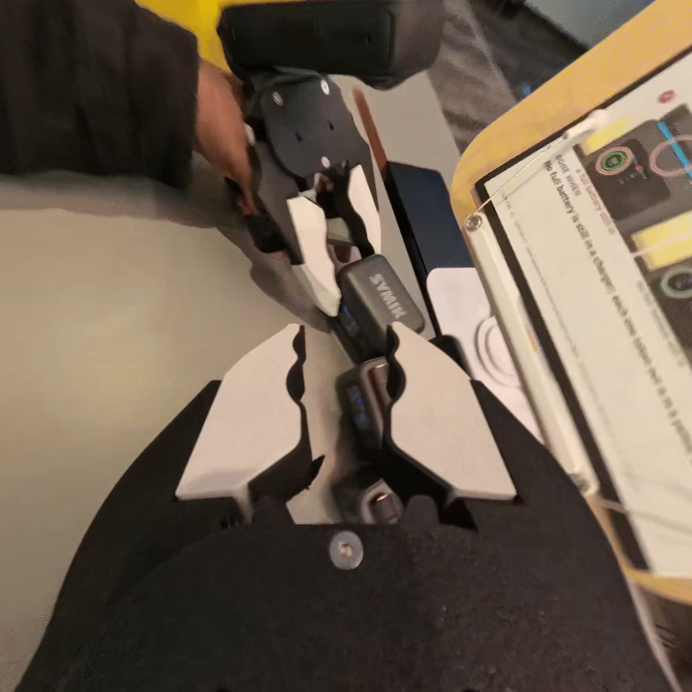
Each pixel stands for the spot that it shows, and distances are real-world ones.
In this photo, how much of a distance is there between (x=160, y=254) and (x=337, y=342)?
0.154 meters

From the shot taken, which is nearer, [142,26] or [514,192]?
[142,26]

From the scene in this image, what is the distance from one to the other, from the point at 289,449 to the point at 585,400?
8.31 inches

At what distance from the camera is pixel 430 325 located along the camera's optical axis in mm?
319

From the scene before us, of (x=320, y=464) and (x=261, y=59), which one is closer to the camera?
(x=261, y=59)

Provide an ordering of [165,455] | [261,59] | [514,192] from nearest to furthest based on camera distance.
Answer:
[165,455], [261,59], [514,192]

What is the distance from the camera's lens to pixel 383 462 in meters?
0.079

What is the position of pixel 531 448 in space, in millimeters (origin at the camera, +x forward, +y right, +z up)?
(71, 45, -25)

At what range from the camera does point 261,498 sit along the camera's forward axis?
2.56 inches

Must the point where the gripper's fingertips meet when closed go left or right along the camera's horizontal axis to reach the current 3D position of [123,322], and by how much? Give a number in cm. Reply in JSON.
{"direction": "left", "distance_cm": 15.1}

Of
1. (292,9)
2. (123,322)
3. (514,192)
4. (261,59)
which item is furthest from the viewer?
(514,192)

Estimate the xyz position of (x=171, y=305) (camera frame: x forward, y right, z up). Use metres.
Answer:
(0.213, -0.128, 0.029)

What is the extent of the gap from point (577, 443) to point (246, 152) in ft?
0.926

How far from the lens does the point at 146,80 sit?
16.6 cm

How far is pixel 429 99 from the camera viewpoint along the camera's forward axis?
1.544 ft

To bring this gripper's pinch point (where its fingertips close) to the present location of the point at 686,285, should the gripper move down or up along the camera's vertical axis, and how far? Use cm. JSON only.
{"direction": "up", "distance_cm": 2.6}

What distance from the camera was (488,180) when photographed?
228 mm

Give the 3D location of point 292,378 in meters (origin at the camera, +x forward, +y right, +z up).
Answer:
(0.096, -0.018, -0.011)

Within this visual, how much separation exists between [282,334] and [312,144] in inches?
5.45

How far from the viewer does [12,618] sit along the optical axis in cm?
14.0

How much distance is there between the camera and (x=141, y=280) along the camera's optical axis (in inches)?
8.24

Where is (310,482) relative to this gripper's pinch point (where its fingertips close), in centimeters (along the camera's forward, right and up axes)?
(7.2, -2.7, -11.0)

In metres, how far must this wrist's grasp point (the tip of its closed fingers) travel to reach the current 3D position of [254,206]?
0.117

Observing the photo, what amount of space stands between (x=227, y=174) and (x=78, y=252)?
11.5 centimetres

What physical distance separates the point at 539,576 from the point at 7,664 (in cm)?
23.8

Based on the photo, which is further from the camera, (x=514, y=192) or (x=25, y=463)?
(x=514, y=192)

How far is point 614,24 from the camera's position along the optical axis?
3.522 metres
